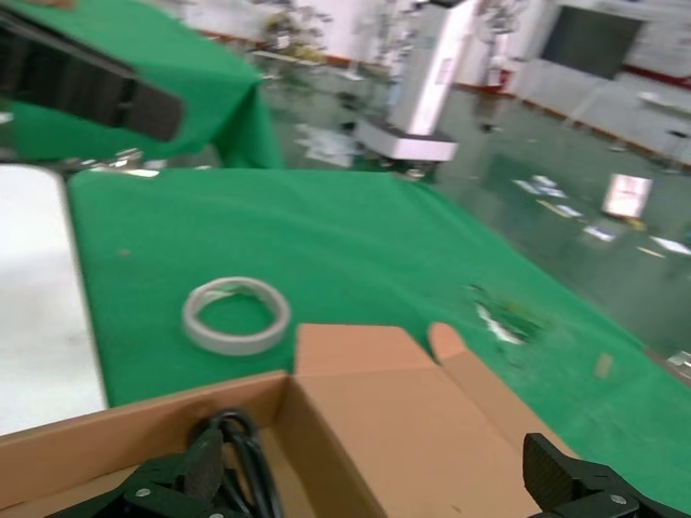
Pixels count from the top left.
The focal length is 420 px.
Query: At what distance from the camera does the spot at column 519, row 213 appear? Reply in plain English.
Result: It's about 10 feet away.
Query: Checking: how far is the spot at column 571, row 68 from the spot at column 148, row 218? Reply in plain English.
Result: That's roughly 22 feet.
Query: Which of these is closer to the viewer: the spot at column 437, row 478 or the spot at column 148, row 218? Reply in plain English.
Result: Closer: the spot at column 437, row 478
